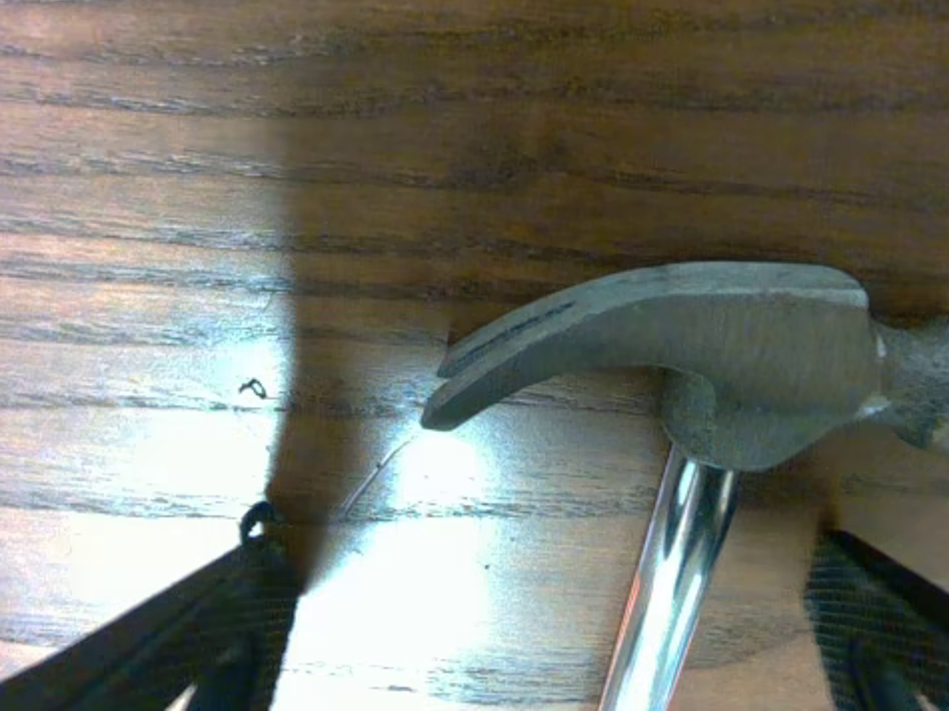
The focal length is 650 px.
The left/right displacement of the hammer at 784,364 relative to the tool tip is 26 mm right.
